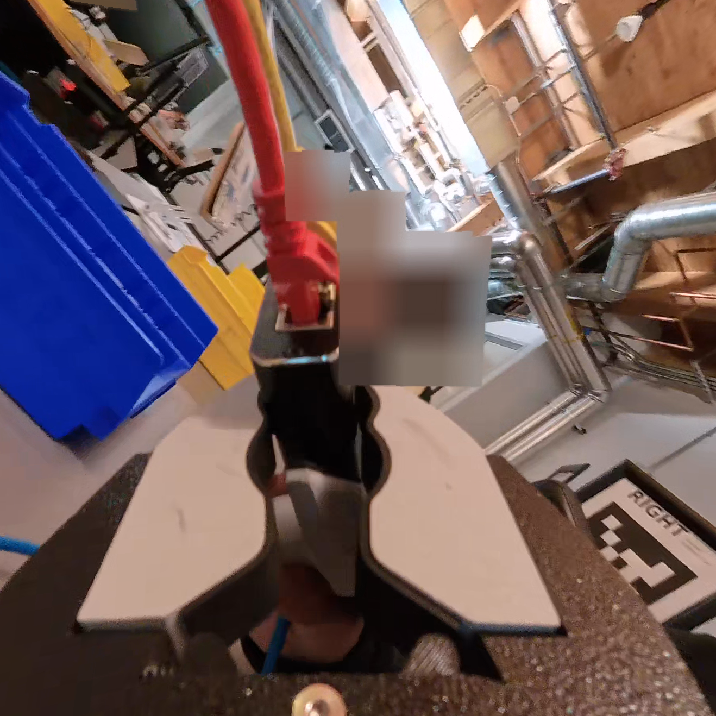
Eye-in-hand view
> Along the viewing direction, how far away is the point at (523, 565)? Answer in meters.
~0.069 m.
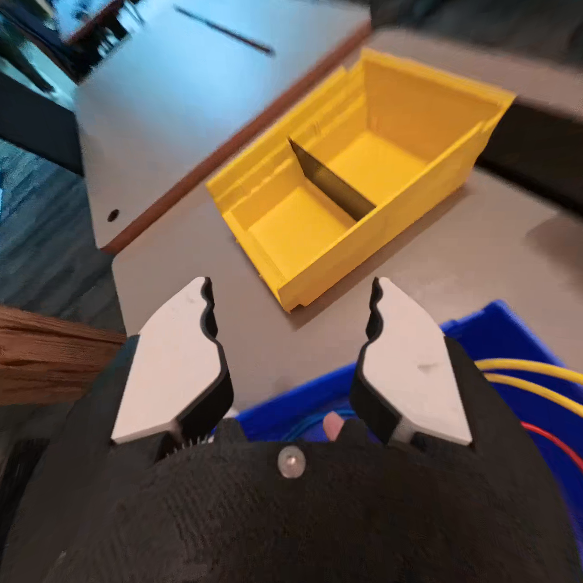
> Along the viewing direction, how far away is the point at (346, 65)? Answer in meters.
~0.500 m.
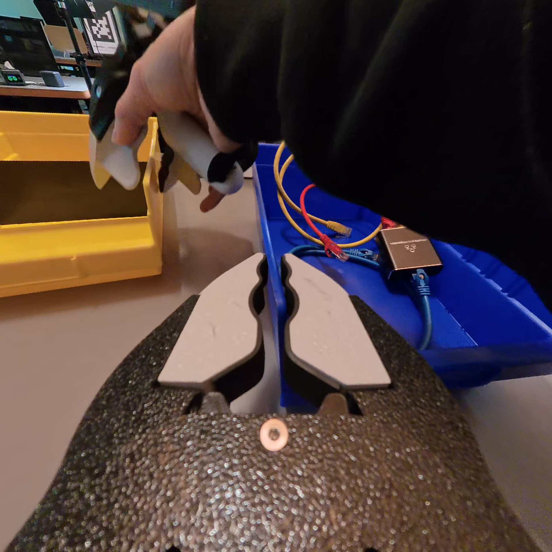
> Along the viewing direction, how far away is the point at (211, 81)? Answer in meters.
~0.131 m.
